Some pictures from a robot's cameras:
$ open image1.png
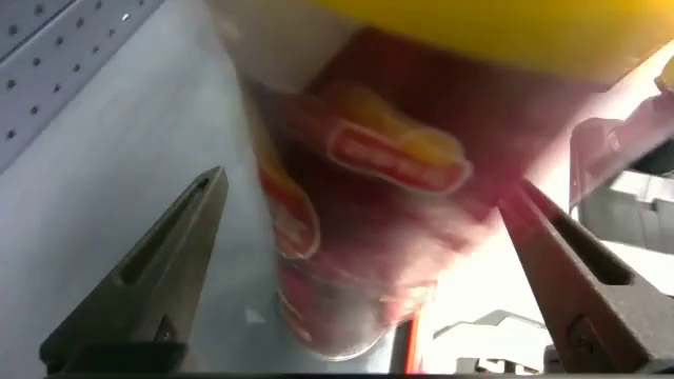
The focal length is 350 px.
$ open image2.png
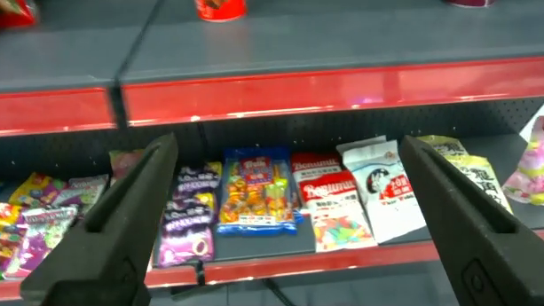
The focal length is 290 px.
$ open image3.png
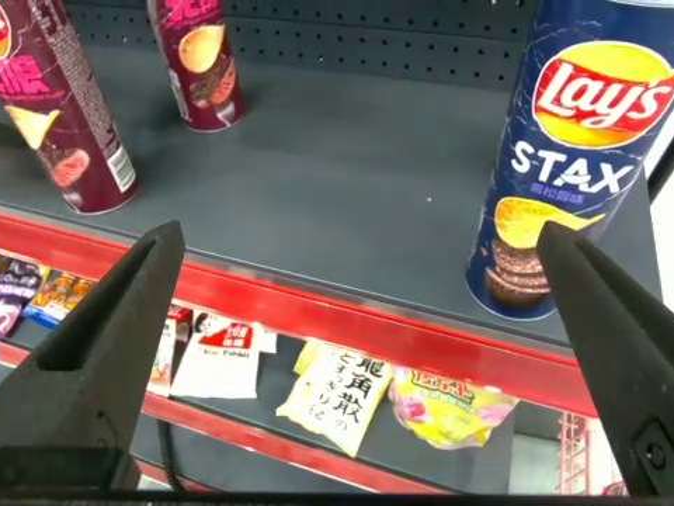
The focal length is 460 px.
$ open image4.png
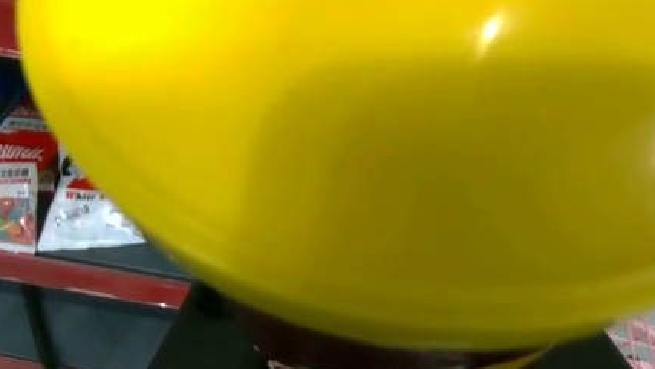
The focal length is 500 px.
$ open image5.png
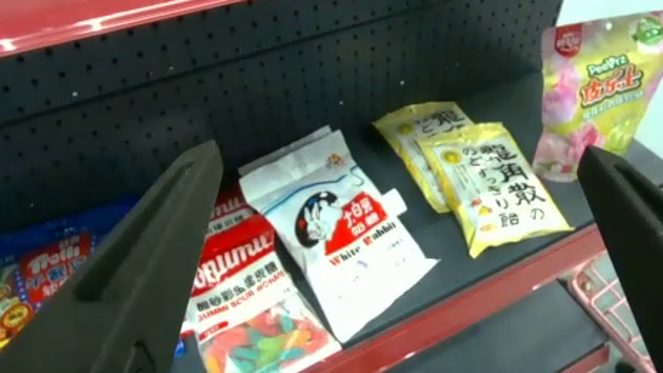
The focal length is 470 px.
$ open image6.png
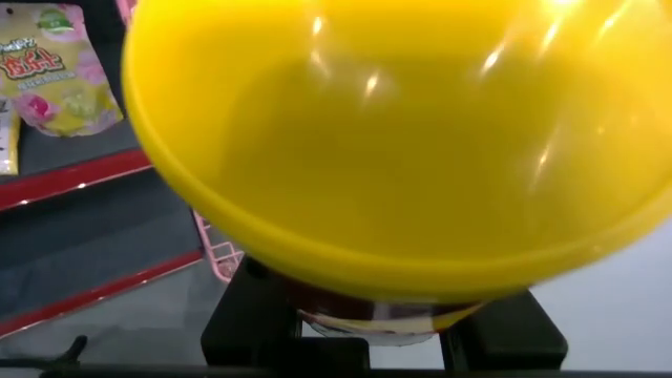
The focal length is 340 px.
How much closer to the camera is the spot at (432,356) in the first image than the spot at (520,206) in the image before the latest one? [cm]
33.6 cm.
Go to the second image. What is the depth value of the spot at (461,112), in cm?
Approx. 73.1 cm.
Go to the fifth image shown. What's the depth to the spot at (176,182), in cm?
Approx. 11.3 cm.
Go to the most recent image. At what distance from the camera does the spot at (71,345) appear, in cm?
Approx. 90.1 cm.
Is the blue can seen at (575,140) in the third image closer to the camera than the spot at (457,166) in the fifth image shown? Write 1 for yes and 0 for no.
1
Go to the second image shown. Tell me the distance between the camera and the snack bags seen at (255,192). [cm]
Approx. 63.0 cm.
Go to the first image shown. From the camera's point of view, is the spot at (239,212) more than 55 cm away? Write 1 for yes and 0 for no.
0
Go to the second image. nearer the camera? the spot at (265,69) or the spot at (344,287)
The spot at (265,69).
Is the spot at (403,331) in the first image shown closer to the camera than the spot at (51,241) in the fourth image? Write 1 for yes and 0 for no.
1
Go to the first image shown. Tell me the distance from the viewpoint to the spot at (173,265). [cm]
Approx. 8.4 cm.
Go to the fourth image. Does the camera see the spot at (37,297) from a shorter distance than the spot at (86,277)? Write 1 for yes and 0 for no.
0
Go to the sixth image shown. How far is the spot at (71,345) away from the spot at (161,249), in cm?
Approx. 33.2 cm.
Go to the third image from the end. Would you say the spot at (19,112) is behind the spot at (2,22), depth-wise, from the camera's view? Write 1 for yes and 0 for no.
1
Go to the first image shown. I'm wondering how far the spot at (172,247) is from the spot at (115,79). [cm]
Approx. 28.4 cm.
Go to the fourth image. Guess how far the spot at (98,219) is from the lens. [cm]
Approx. 66.4 cm.
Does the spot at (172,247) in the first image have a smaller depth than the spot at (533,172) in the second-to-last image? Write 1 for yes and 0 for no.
1
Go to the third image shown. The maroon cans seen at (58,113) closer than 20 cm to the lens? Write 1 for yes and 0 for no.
0
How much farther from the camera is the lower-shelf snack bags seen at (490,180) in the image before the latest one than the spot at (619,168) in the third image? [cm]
35.8 cm.
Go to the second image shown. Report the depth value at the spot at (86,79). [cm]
Approx. 27.2 cm.
